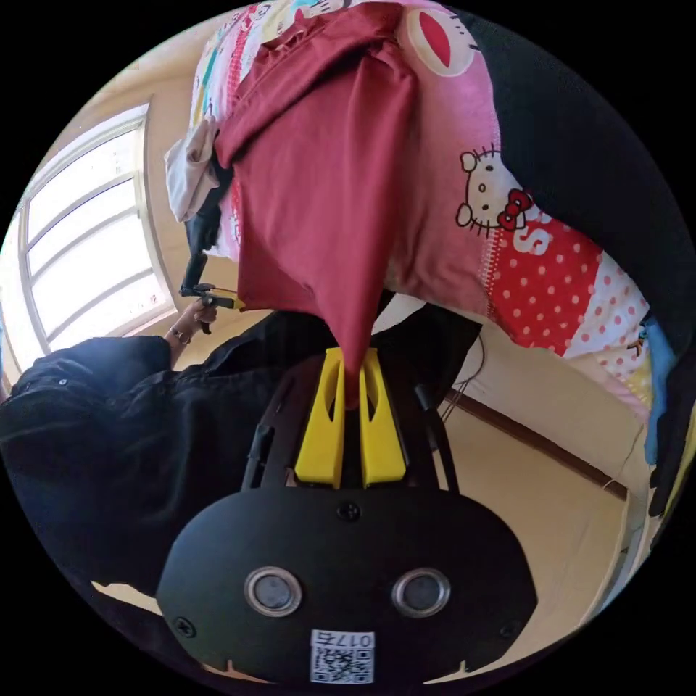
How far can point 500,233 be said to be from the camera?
6.17 inches

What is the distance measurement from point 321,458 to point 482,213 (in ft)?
0.849

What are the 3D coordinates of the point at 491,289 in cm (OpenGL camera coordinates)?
(16.7, 7.6, -19.4)

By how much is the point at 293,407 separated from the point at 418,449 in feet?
0.168

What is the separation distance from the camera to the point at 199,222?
1.498 feet

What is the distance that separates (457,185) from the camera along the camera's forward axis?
0.510 ft

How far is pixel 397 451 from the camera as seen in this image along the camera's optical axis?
66 millimetres

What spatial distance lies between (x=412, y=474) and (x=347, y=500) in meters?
0.025

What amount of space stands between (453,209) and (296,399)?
0.245 m

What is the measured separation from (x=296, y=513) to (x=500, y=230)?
272mm

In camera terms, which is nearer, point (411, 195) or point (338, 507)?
point (338, 507)

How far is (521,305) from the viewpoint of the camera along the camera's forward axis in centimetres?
18.2

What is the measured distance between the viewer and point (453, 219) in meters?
0.180

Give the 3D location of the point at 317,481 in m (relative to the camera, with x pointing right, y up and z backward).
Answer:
(-0.009, -0.041, -0.059)

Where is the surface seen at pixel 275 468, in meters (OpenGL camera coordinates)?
(-0.024, -0.038, -0.060)

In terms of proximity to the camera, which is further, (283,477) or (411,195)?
(411,195)

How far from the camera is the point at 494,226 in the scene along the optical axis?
0.157m

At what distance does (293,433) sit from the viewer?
0.071 m

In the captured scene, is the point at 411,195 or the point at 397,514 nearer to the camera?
the point at 397,514

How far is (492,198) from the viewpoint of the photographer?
142mm

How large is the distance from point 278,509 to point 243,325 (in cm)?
197.1
